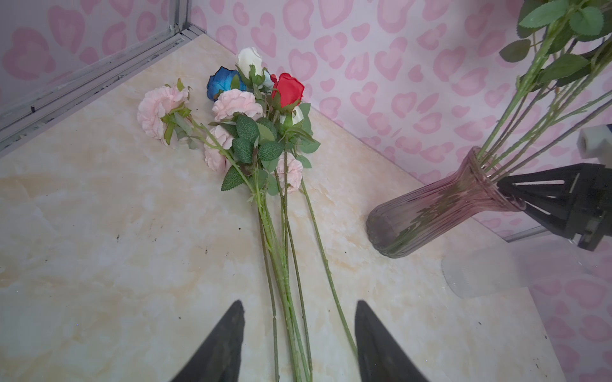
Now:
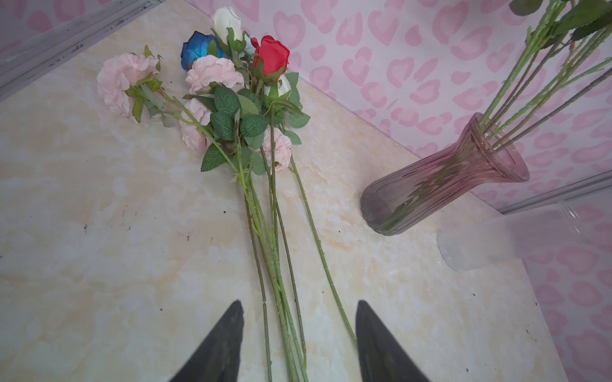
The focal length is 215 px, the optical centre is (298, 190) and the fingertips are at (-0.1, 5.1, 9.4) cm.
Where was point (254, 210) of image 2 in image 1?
[267, 228]
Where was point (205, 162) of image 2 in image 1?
[225, 182]
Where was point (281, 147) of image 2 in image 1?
[293, 170]
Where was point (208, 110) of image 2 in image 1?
[230, 136]
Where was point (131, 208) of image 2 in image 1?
[157, 222]
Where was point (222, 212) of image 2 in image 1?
[237, 229]
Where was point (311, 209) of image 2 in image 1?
[319, 229]
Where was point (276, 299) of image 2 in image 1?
[285, 314]
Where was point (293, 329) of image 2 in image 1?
[300, 345]
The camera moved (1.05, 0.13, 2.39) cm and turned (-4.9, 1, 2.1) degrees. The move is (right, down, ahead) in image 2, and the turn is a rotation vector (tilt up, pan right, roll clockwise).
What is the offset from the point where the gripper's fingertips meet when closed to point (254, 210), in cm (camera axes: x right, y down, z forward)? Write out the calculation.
In image 1: (267, 228)
Lens distortion: small
With the camera's turn undone = (267, 228) rotated by (4.9, -1, -2.1) degrees = (265, 211)
Disparity in x = 265 - 254 = 11 px
Pixels from centre = 265 - 298 = -33 px
Depth = (focal length * move right - pixels from centre * move ahead) / disparity = (215 * 1.05 - (-33) * 2.39) / 11 = (225.75 - (-78.87)) / 11 = 304.62 / 11 = 27.7 cm
Right of the camera ≈ -5.7 cm
Down from the camera ≈ 2.4 cm
From the fingertips = (right, down, depth) - fingertips = (-5.7, 2.4, 27.7) - (-0.1, 5.1, 9.4) = (-5.6, -2.7, 18.3) cm
Would closing now pinch that exact spot? no
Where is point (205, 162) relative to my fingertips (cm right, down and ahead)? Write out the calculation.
In image 1: (225, 182)
Lens distortion: small
With the camera's turn undone = (225, 182) rotated by (4.9, -1, -2.1) degrees = (220, 166)
Disparity in x = 220 - 205 = 15 px
Pixels from centre = 220 - 298 = -78 px
Depth = (focal length * move right - pixels from centre * move ahead) / disparity = (215 * 1.05 - (-78) * 2.39) / 15 = (225.75 - (-186.42)) / 15 = 412.17 / 15 = 27.5 cm
Right of the camera ≈ -11.9 cm
Down from the camera ≈ -3.4 cm
From the fingertips = (right, down, depth) - fingertips = (-11.9, -3.4, 27.5) - (-0.1, 5.1, 9.4) = (-11.8, -8.5, 18.1) cm
Would closing now pinch that exact spot? no
